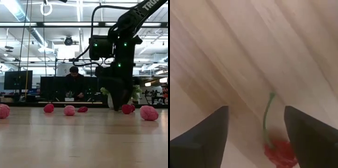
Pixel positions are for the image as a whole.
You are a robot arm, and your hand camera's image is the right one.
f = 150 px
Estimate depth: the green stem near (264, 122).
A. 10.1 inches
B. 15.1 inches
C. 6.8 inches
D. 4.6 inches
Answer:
D
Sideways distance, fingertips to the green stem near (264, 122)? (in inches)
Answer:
right 0.2 inches
